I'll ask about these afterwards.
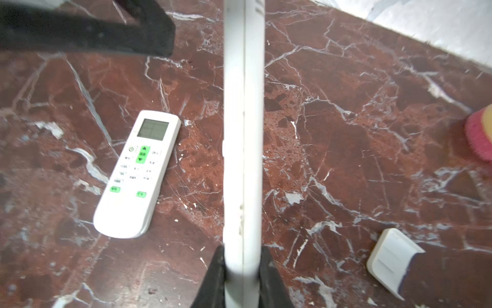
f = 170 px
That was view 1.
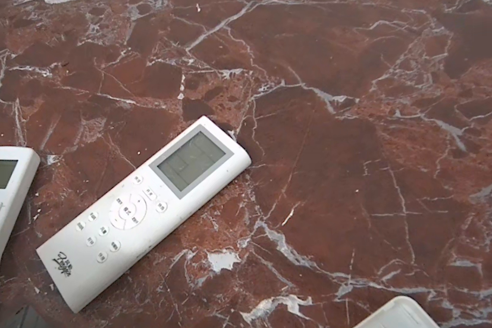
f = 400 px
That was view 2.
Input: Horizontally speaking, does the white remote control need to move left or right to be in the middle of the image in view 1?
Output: Right.
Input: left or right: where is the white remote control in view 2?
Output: Left.
